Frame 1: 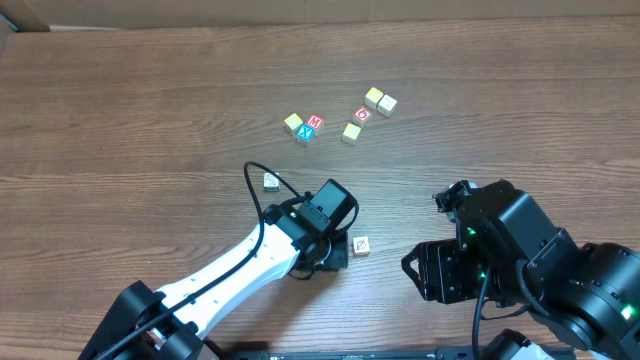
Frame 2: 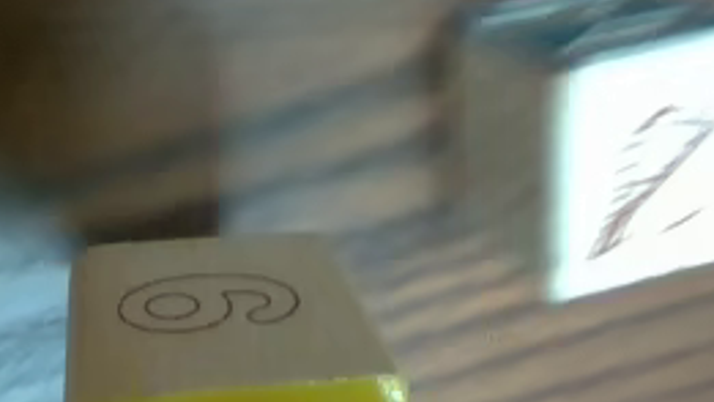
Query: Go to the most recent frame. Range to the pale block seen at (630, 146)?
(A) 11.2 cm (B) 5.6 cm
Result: (A)
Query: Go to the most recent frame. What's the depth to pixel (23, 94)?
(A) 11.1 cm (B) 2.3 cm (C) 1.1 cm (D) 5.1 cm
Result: (A)
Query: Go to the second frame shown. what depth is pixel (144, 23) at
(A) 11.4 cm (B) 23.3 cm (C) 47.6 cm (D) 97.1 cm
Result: (A)
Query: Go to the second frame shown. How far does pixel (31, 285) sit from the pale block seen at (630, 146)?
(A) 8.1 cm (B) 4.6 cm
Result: (A)
